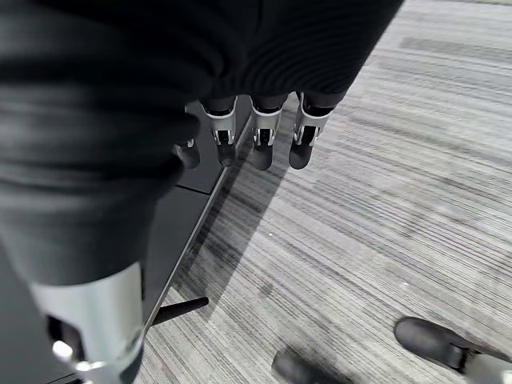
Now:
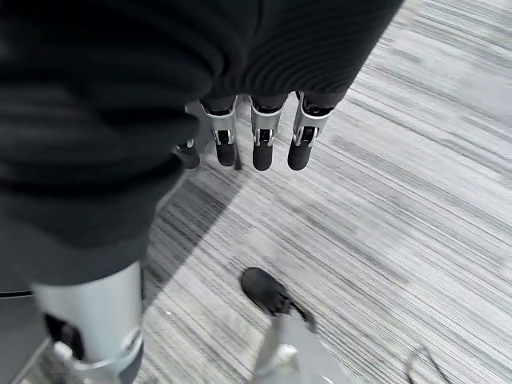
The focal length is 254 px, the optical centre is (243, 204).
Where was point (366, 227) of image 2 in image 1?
[465, 124]
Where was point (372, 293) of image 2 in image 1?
[478, 189]
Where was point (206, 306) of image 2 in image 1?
[300, 224]
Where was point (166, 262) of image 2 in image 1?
[261, 195]
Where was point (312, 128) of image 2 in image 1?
on the gripper
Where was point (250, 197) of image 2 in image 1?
[329, 123]
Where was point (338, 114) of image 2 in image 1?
[419, 14]
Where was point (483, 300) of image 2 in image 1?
out of view
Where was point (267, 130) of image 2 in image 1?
on the gripper
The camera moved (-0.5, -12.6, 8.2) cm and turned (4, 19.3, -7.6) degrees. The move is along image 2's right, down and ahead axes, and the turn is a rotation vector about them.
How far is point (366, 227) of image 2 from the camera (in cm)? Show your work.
In image 1: (465, 124)
Lens distortion: small
With the camera's turn undone = (465, 124) rotated by (-4, -19.3, 7.6) degrees = (348, 175)
Shift in y = 175 - 227 = -52 px
Pixels from centre = 175 - 204 = -29 px
Depth = (focal length * move down - pixels from centre * move ahead) / shift = (254 * (-12.6) - (-29) * 8.2) / (-52) = (-3200.4 - (-237.8)) / (-52) = -2962.6 / (-52) = 57.0 cm
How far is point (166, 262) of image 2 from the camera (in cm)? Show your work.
In image 1: (261, 195)
Lens distortion: small
With the camera's turn undone = (261, 195) rotated by (-4, -19.3, 7.6) degrees = (174, 210)
Shift in y = 210 - 262 = -52 px
Pixels from centre = 210 - 204 = 6 px
Depth = (focal length * move down - pixels from centre * move ahead) / shift = (254 * (-12.6) - 6 * 8.2) / (-52) = (-3200.4 - 49.2) / (-52) = -3249.6 / (-52) = 62.5 cm
